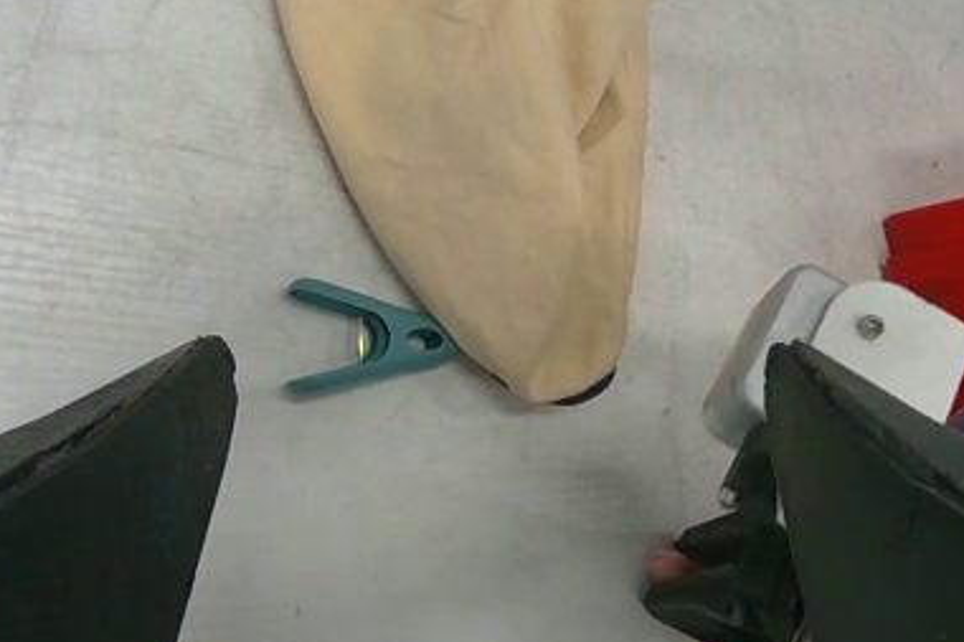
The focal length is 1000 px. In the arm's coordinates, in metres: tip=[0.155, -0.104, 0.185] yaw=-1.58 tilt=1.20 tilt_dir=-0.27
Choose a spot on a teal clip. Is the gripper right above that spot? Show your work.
Teal clip: at (402, 341)
Spot straight below the gripper: (209, 416)
Gap right in the image ~ 0.054 m
Gap up in the image ~ 0.024 m
Image right, in the arm's axes = (cos(yaw), sin(yaw)) = (cos(-1.58), sin(-1.58)) = (-0.009, -1.000)
Image up, in the arm's axes = (-sin(yaw), cos(yaw)) = (1.000, -0.009)
Move = gap right * image right + gap up * image up = 0.054 * (-0.009, -1.000) + 0.024 * (1.000, -0.009) = (0.024, -0.054) m
New position = tip + move = (0.155, -0.104) + (0.024, -0.054) = (0.179, -0.158) m
Length of the move = sqrt(0.024**2 + (-0.054)**2) = 0.059 m
Lined up (within 0.02 m)? 0.059 >= 0.02, so no
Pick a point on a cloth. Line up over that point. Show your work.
Cloth: at (465, 6)
Spot straight below the gripper: (209, 416)
Gap right in the image ~ 0.060 m
Gap up in the image ~ 0.131 m
Image right, in the arm's axes = (cos(yaw), sin(yaw)) = (cos(-1.58), sin(-1.58)) = (-0.009, -1.000)
Image up, in the arm's axes = (-sin(yaw), cos(yaw)) = (1.000, -0.009)
Move = gap right * image right + gap up * image up = 0.060 * (-0.009, -1.000) + 0.131 * (1.000, -0.009) = (0.130, -0.061) m
New position = tip + move = (0.155, -0.104) + (0.130, -0.061) = (0.285, -0.165) m
Length of the move = sqrt(0.130**2 + (-0.061)**2) = 0.144 m
Already lined up (within 0.02 m)? 0.144 >= 0.02, so no
